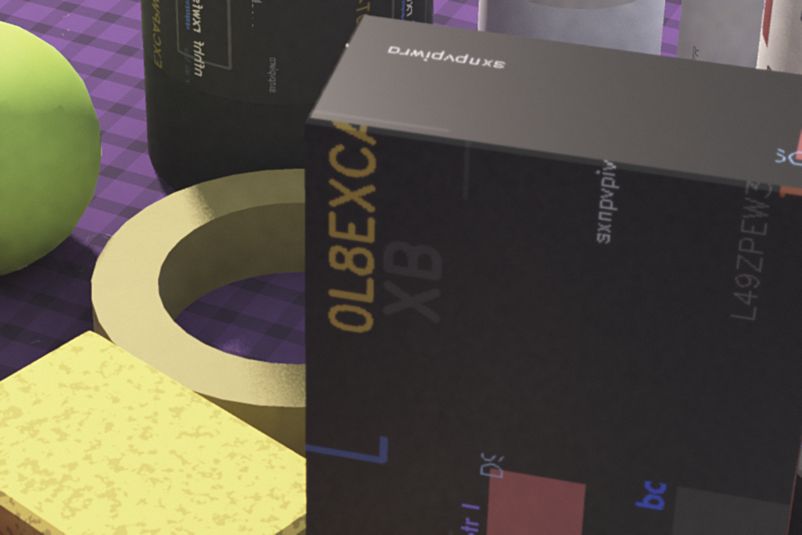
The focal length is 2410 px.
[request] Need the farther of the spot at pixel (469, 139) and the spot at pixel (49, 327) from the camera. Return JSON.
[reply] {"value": "spot at pixel (49, 327)"}
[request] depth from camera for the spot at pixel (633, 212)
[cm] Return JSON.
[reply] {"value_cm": 41.1}
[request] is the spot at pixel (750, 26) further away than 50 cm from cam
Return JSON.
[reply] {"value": true}
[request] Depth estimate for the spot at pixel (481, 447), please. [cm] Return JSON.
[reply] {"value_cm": 44.7}
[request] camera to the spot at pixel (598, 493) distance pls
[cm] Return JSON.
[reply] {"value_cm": 44.7}
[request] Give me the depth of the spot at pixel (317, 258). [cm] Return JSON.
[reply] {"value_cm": 43.2}
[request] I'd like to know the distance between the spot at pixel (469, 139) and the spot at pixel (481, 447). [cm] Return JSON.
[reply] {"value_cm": 6.6}
